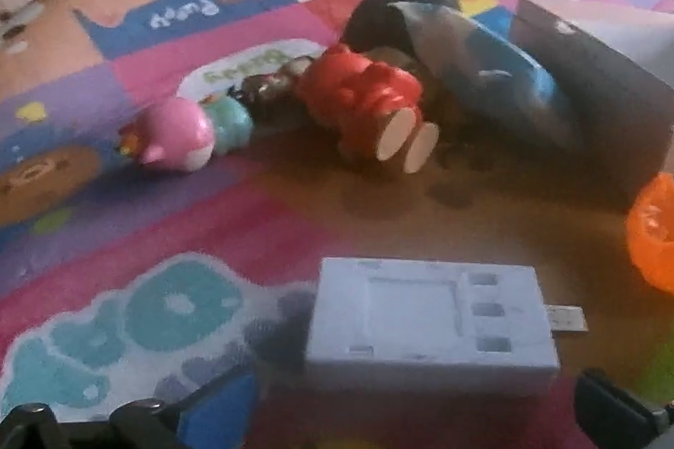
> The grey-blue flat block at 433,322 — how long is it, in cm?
7.6
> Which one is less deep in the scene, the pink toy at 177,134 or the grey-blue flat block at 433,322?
grey-blue flat block
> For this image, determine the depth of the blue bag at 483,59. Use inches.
10.6
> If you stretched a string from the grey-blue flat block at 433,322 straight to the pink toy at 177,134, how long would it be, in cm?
16.0
